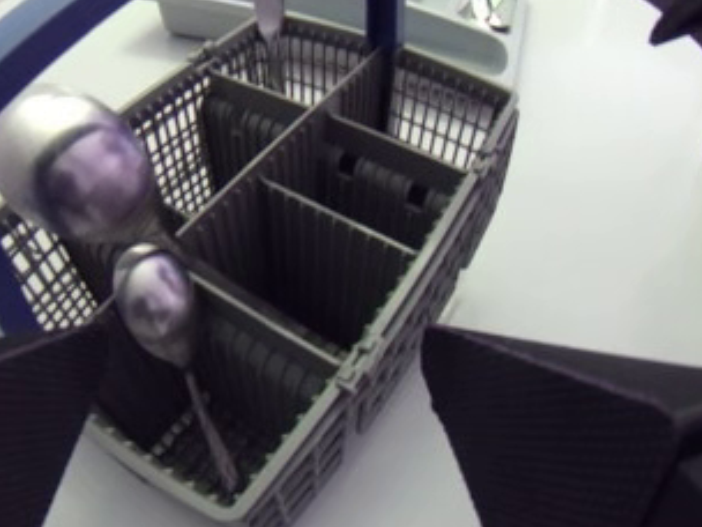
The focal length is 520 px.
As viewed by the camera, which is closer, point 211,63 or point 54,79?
point 211,63

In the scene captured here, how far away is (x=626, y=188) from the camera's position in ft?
1.217

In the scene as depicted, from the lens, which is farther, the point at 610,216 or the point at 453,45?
the point at 453,45

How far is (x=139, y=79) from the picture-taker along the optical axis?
1.382 feet

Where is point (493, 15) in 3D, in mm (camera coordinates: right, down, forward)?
(166, -266, 518)

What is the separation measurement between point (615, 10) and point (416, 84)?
0.520 metres

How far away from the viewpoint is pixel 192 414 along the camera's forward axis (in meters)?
0.243

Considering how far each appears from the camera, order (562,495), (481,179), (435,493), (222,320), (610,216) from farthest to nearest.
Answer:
(610,216), (435,493), (481,179), (222,320), (562,495)

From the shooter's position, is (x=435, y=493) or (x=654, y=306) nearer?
(x=435, y=493)

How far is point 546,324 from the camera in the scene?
297 millimetres

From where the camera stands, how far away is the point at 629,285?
0.317 metres

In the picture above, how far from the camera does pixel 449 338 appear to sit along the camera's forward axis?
0.097m

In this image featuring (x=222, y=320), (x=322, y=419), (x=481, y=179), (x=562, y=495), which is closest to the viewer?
(x=562, y=495)

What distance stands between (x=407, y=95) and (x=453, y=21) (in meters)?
0.223

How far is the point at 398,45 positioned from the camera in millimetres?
245

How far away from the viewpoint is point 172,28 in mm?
460

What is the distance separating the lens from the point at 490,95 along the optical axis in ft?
0.767

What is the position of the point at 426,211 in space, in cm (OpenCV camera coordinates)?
(3.4, -2.3, 23.3)

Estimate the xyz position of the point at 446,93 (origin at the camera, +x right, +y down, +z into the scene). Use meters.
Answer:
(0.049, -0.082, 0.247)

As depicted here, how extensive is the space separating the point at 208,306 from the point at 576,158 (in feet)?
1.071

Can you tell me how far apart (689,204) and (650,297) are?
0.117 metres

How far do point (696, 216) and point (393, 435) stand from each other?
30.5 cm

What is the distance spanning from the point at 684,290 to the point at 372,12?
0.279 metres
